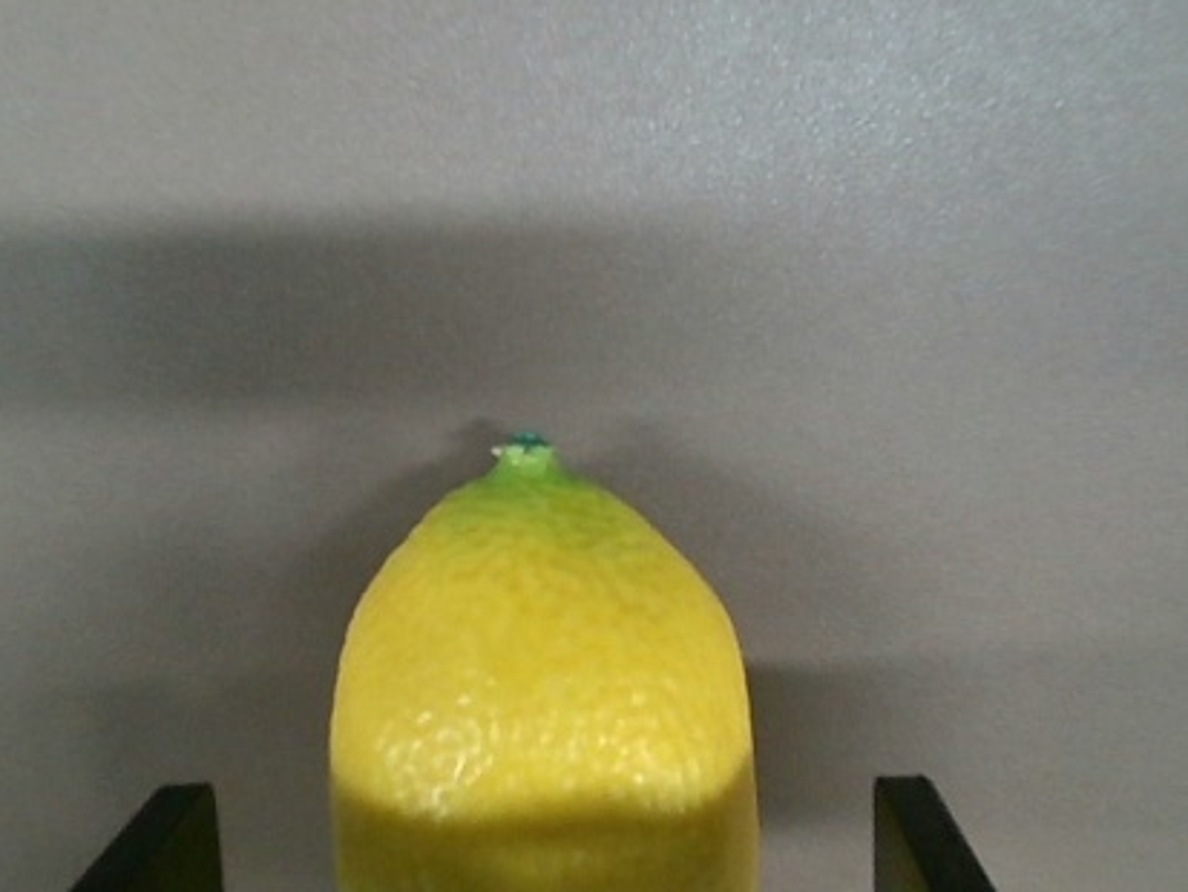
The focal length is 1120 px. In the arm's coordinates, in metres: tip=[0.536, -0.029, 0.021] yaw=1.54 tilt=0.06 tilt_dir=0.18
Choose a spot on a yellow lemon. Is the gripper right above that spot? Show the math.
Yellow lemon: at (542, 772)
Going straight down, the gripper lands at: (549, 795)
Offset right in the picture ≈ 0.001 m
Offset up in the picture ≈ 0.022 m
Picture right, in the arm's axes = (cos(yaw), sin(yaw)) = (cos(1.54), sin(1.54)) = (0.031, 1.000)
Picture up, in the arm's axes = (-sin(yaw), cos(yaw)) = (-1.000, 0.031)
Move = offset right × picture right + offset up × picture up = 0.001 × (0.031, 1.000) + 0.022 × (-1.000, 0.031) = (-0.022, 0.002) m
Goal = tip + move = (0.536, -0.029) + (-0.022, 0.002) = (0.514, -0.027) m
Distance to move = √((-0.022)² + 0.002²) = 0.022 m
Lined up (within 0.02 m)? 0.022 ≥ 0.02, so no
